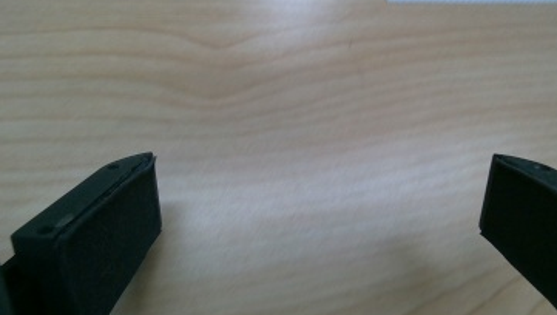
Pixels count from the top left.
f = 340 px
Prompt: Please report the distance between the lens and the surface at <253, 17>. Report lengths in cm.
Response: Approximately 15.7 cm

Prompt: Tell me how far into the scene the surface at <395, 308> sits, measured from the camera. Report lengths in cm.
Response: Approximately 10.5 cm

Prompt: From where the camera sits, does the surface at <543, 50> lie nearer than the surface at <172, 178>? Write 1 for yes and 0 for no.
Response: 0

